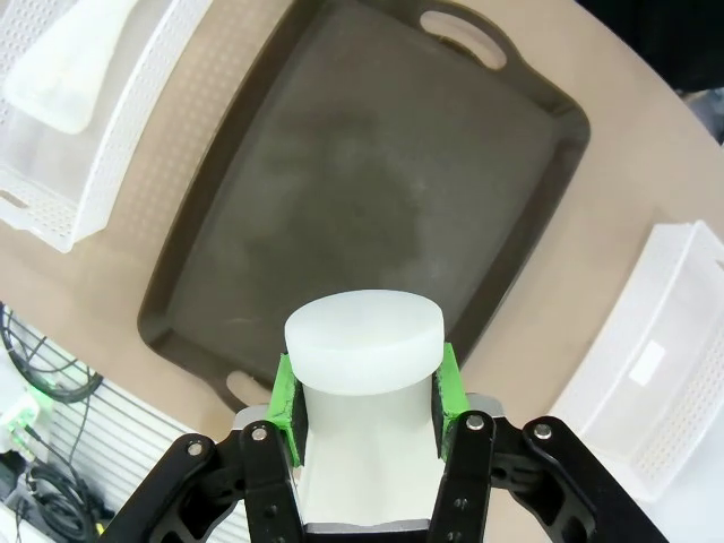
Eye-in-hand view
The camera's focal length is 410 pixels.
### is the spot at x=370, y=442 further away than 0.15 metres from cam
No.

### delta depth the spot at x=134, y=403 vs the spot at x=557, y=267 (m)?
0.174 metres.

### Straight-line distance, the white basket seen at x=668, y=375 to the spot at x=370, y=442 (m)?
0.492 metres.

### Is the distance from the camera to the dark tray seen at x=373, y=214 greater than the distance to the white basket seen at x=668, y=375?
No.

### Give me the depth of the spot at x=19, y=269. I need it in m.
0.349 metres.

